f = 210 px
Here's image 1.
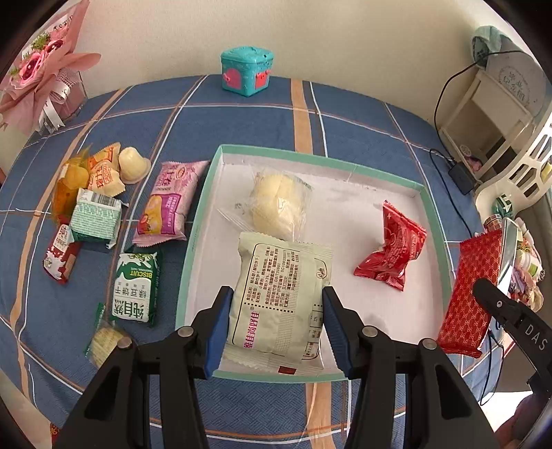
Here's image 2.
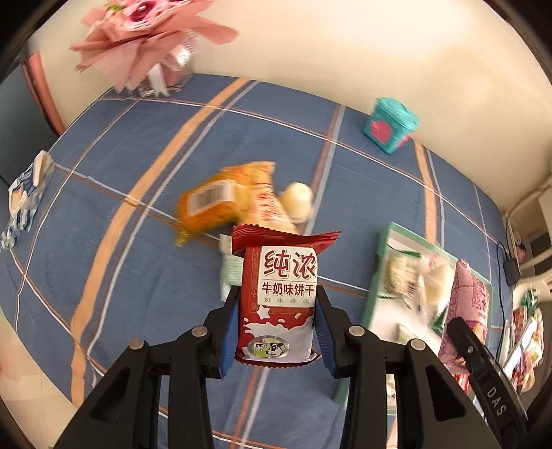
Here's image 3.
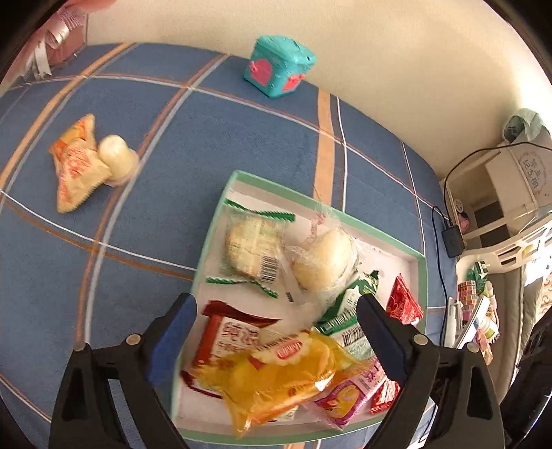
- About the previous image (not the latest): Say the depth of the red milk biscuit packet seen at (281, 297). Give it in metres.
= 0.102
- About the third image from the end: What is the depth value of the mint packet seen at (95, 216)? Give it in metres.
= 0.167
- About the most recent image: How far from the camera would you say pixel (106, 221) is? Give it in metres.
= 0.146
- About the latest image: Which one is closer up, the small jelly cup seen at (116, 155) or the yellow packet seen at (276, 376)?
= yellow packet
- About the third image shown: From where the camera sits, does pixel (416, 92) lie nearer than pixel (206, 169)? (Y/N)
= N
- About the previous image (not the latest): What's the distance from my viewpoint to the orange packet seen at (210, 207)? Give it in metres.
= 0.184
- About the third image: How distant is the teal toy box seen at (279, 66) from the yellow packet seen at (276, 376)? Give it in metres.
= 0.335
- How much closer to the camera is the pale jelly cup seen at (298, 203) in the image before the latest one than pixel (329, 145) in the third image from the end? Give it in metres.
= 0.047
